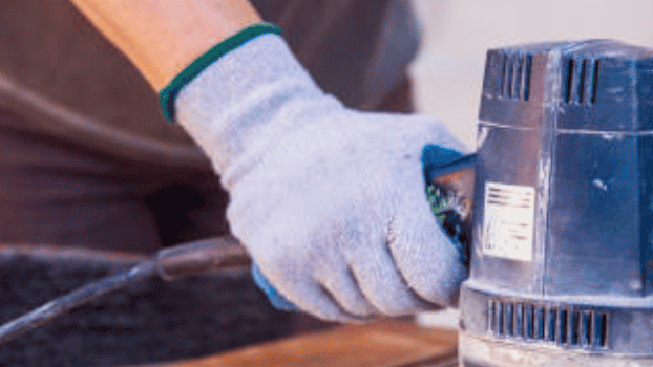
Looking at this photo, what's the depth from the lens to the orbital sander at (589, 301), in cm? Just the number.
105.7
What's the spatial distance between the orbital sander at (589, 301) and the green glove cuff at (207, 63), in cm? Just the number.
25.7
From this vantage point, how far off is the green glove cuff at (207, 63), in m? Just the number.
1.159
